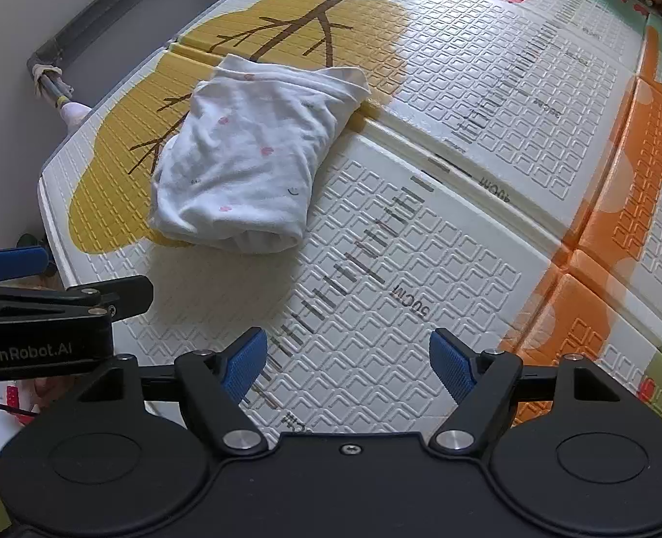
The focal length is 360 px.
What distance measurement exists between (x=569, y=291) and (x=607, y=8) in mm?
499

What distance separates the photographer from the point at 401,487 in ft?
0.154

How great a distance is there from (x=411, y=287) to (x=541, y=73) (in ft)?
0.868

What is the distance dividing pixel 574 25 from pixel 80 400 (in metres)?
0.569

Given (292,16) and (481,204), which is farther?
(292,16)

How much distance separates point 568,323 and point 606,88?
26.8 centimetres

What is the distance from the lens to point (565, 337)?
0.210m

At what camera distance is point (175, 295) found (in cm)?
26.6

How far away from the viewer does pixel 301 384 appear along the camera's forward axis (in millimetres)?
232

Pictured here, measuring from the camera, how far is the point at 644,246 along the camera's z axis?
0.715 feet

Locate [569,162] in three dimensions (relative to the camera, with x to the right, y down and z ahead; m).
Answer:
(0.202, -0.089, 0.250)

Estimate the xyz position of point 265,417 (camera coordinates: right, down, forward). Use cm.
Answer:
(-4.5, 10.0, 22.9)

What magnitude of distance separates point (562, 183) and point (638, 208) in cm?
8.3

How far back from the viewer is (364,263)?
9.88 inches

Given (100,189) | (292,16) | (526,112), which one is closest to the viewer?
(526,112)

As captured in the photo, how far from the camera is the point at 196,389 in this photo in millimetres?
75

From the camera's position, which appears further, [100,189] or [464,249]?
[100,189]

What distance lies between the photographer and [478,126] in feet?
0.893

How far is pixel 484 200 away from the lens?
25.2cm

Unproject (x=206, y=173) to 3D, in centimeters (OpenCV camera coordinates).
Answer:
(-8.9, -6.7, 24.1)

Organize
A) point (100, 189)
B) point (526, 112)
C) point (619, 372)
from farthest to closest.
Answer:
1. point (100, 189)
2. point (526, 112)
3. point (619, 372)

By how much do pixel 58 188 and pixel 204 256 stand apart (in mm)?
292
